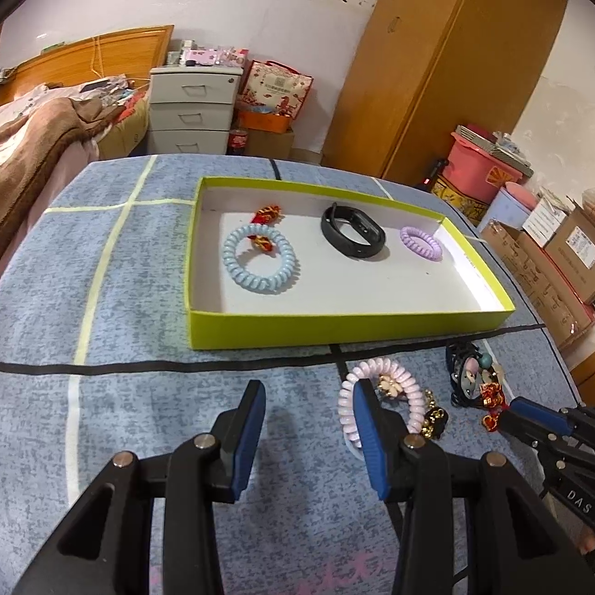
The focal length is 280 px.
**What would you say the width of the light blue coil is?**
5.2 cm, roughly.

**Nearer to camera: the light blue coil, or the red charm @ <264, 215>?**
The light blue coil, it seems.

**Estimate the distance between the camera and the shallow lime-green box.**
It's about 22.3 cm away.

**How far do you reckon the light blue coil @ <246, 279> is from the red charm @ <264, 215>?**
Looks like 8.1 cm.

